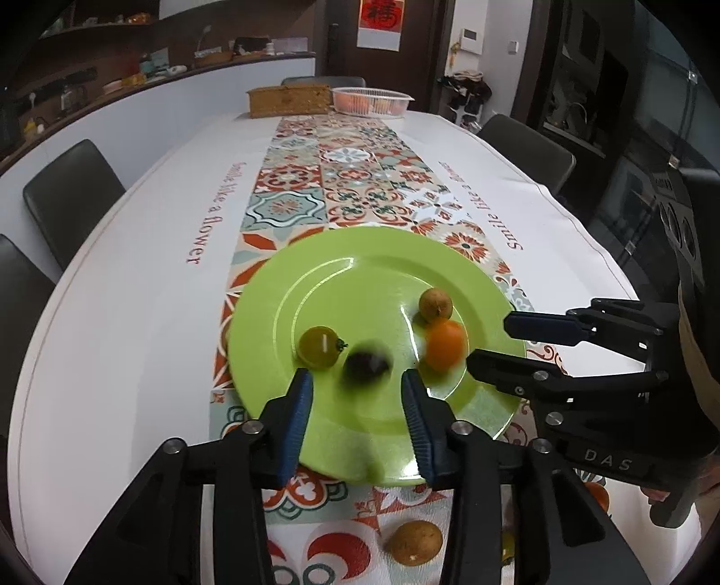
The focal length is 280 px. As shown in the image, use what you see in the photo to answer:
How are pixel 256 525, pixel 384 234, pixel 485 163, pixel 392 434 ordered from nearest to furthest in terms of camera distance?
pixel 256 525 → pixel 392 434 → pixel 384 234 → pixel 485 163

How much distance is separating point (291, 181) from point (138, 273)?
24.6 cm

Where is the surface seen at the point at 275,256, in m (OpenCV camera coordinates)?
(-0.069, -0.041, 0.225)

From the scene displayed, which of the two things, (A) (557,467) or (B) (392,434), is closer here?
(A) (557,467)

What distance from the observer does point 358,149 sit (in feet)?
1.56

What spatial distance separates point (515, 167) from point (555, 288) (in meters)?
0.46

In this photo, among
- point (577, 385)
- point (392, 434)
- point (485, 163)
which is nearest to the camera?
point (577, 385)

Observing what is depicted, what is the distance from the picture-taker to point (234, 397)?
0.17m

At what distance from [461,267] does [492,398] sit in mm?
124

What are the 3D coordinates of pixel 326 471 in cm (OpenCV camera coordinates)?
(-1.6, 8.7, 12.6)

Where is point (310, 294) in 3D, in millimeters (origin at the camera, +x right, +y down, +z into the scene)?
(-37, -9, 220)

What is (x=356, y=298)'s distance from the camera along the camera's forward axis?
22.3cm

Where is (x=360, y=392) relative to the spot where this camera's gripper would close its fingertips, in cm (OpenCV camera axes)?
(0.3, 2.1, 4.3)

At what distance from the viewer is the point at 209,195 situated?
340 mm

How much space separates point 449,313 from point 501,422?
9.1cm

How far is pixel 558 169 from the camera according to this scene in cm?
45.3

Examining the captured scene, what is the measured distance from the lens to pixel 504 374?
123 millimetres

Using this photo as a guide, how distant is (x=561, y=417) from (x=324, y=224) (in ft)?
0.92

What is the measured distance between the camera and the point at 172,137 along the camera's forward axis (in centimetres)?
114.2

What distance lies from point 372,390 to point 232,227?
0.785ft

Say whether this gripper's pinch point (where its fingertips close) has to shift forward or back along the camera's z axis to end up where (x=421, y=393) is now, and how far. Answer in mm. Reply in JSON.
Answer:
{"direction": "back", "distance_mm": 29}

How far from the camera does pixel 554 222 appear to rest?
0.38 meters

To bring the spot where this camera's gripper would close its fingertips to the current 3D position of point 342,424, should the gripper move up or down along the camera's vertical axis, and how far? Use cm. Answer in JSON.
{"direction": "down", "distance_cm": 3.6}

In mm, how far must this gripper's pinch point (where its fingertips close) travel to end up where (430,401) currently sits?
44

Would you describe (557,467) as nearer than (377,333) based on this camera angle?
Yes

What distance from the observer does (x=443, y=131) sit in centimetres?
68.4

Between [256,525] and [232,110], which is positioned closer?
[256,525]
